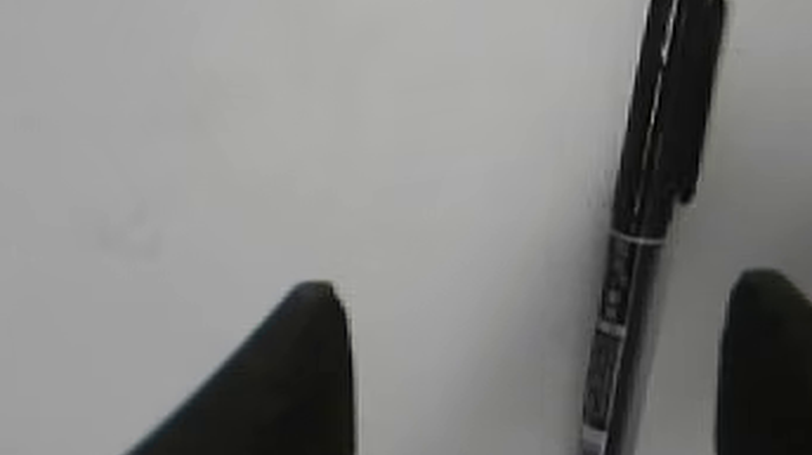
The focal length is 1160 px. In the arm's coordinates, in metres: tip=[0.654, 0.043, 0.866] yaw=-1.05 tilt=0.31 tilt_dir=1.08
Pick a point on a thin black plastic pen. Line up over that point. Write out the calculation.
Thin black plastic pen: pixel (636, 312)
Where the gripper would land: (611, 191)
Offset right in the image ~ 0.005 m
Offset up in the image ~ -0.021 m
Image right, in the arm's axes = (cos(yaw), sin(yaw)) = (cos(-1.05), sin(-1.05)) = (0.498, -0.867)
Image up, in the arm's axes = (-sin(yaw), cos(yaw)) = (0.867, 0.498)
Move = offset right * image right + offset up * image up = 0.005 * (0.498, -0.867) + (-0.021) * (0.867, 0.498) = (-0.016, -0.015) m
New position = tip + move = (0.654, 0.043) + (-0.016, -0.015) = (0.638, 0.028) m
Distance to move = sqrt((-0.016)**2 + (-0.015)**2) = 0.022 m
Lined up already (within 0.02 m)? 0.022 >= 0.02, so no
